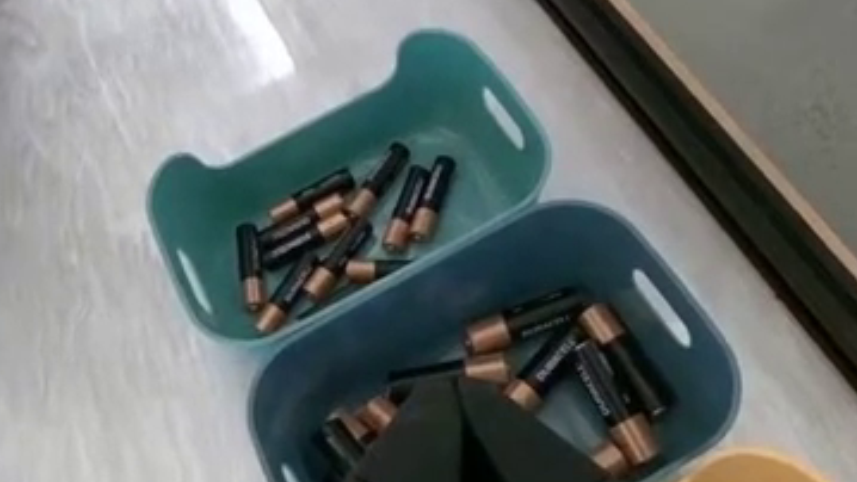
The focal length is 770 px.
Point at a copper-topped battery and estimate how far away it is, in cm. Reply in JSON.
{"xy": [543, 313], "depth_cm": 31.7}
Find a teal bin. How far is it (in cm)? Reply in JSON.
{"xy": [447, 106], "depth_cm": 36.0}
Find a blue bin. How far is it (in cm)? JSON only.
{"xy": [564, 244], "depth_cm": 30.2}
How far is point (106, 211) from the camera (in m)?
0.40
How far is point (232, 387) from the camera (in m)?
0.35
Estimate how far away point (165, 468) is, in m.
0.33
